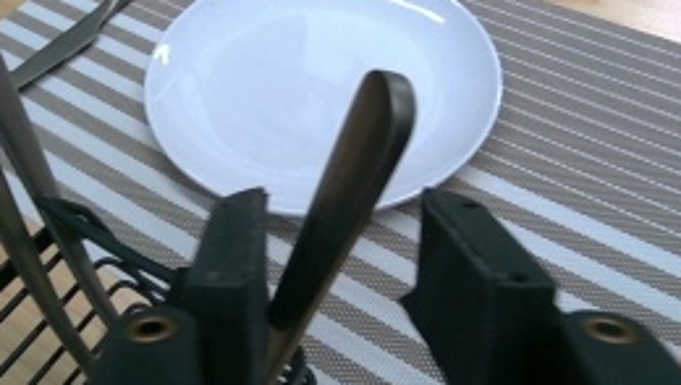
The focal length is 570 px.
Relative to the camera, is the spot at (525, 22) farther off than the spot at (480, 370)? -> Yes.
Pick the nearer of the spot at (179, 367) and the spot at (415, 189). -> The spot at (179, 367).
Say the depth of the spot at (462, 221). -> 3.5 inches.
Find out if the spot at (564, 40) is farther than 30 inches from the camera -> No.
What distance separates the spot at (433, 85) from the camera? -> 13.3 inches.
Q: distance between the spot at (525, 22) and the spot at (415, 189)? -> 6.5 inches.
